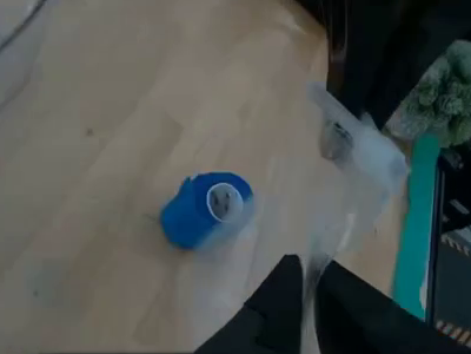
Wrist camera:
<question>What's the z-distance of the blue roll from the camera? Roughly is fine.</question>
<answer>269 mm or so.</answer>
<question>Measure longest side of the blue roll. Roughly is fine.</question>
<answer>Estimated 75 mm.</answer>
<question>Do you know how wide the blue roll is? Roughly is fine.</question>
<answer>About 40 mm, judging by the image.</answer>
